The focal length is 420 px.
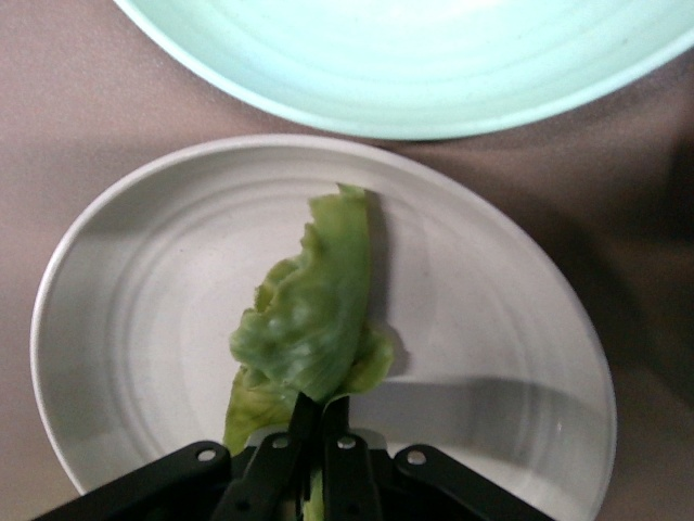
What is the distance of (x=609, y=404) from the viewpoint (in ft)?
0.43

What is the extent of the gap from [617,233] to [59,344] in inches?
7.22

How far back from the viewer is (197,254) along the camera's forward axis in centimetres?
14.4

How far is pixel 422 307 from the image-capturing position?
0.14m

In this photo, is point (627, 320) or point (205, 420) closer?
point (627, 320)

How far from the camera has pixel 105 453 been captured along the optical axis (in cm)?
15.8

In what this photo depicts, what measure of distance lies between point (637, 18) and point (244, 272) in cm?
12.9

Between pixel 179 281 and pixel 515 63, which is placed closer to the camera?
pixel 515 63

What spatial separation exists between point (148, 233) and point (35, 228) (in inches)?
2.44

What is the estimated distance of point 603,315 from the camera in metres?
0.14

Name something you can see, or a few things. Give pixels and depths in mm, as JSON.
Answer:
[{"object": "beige plate", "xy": [488, 359], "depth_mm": 142}, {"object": "lettuce", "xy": [316, 315], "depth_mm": 131}]

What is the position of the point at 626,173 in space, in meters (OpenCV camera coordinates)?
(0.080, -0.027, 0.121)

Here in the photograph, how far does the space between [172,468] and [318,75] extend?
0.11 m

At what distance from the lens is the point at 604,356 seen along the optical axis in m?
0.13

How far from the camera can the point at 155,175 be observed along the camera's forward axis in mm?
117

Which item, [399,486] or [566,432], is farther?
[566,432]

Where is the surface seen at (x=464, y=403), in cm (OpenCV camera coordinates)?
(4.1, 4.9, 15.0)

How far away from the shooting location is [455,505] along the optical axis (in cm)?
9.3
